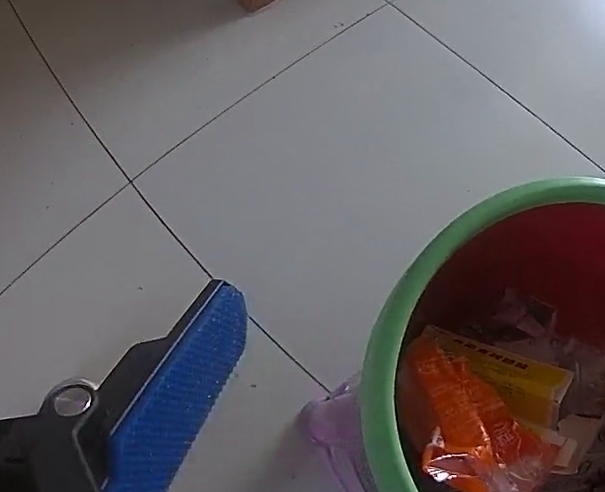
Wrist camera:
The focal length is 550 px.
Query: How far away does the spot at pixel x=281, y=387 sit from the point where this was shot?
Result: I'd say 701 mm.
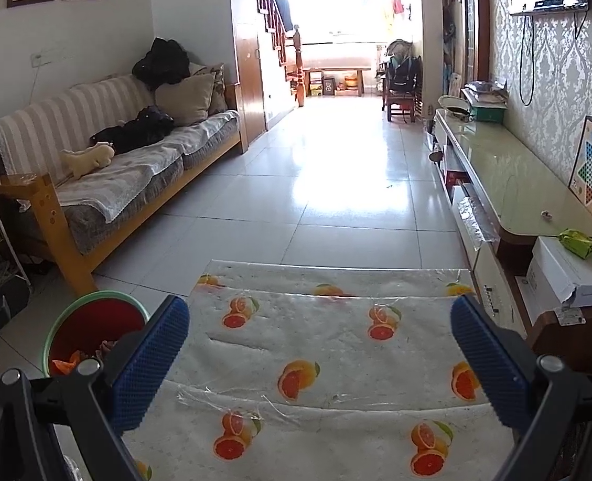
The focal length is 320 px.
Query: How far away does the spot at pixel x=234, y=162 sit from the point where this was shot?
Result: I'd say 2473 mm.
